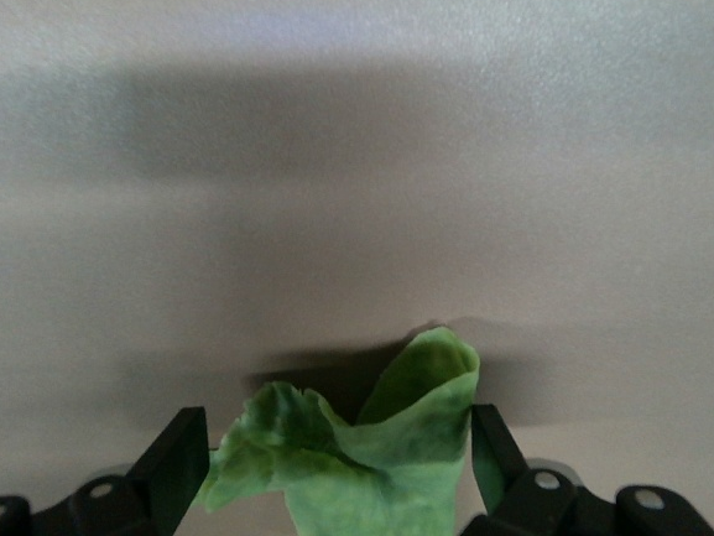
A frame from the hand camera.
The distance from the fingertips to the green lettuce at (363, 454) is 3.0 centimeters.
